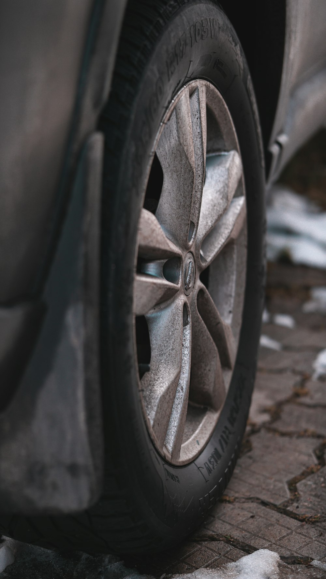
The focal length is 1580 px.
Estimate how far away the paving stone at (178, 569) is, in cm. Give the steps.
Edges: (160, 578), (193, 567)
Physical size ≈ 4.3 cm
Size in pixels = √((193 - 160)² + (578 - 567)²) = 35 px
Distance from the camera = focal length × physical size / size in pixels = 1580 × 4.3 / 35 = 194.1 cm
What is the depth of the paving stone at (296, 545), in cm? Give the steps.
Edges: (282, 541), (312, 541)
Physical size ≈ 3.8 cm
Size in pixels = 312 - 282 = 30 px
Distance from the camera = focal length × physical size / size in pixels = 1580 × 3.8 / 30 = 200.1 cm
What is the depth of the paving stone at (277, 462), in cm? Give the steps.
Edges: (225, 493), (318, 439)
Physical size ≈ 14.8 cm
Size in pixels = √((318 - 225)² + (493 - 439)²) = 108 px
Distance from the camera = focal length × physical size / size in pixels = 1580 × 14.8 / 108 = 216.5 cm
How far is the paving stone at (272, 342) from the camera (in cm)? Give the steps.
Edges: (291, 319), (267, 347)
Physical size ≈ 6.8 cm
Size in pixels = √((291 - 267)² + (347 - 319)²) = 37 px
Distance from the camera = focal length × physical size / size in pixels = 1580 × 6.8 / 37 = 290.4 cm
